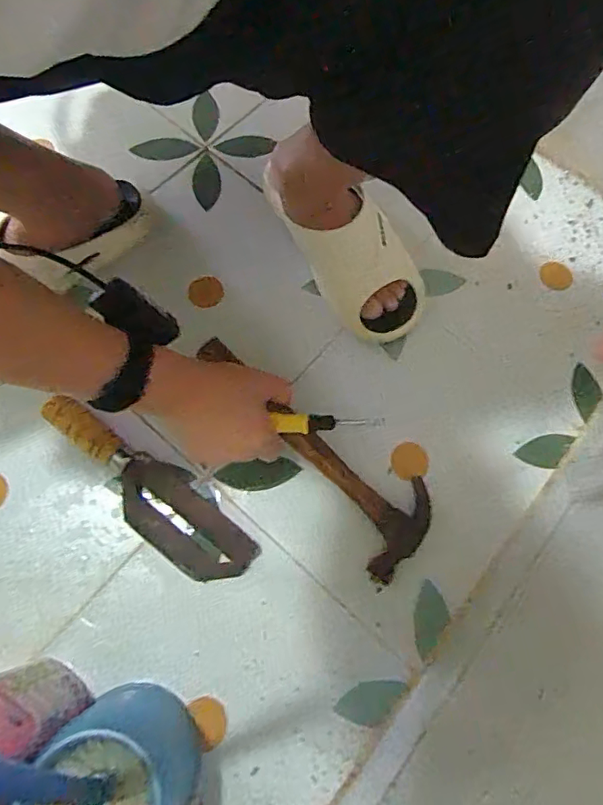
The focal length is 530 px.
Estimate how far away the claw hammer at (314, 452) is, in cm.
51.8
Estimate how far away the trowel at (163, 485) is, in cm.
51.7
